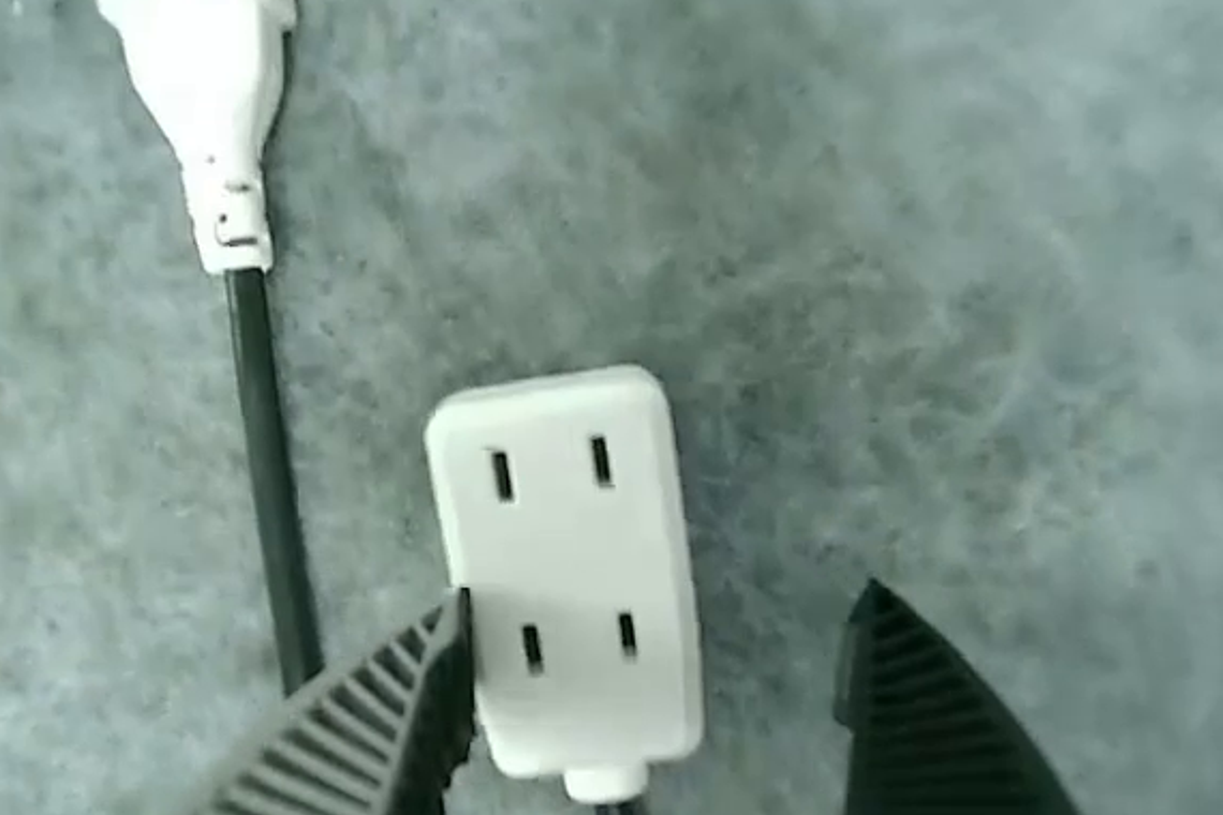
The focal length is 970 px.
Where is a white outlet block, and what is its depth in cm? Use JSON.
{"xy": [563, 571], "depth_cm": 12.3}
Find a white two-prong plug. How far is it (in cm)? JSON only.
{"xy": [198, 63], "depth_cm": 13.0}
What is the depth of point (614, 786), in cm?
13.0
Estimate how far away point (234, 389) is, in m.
0.142
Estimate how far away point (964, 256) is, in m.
0.136
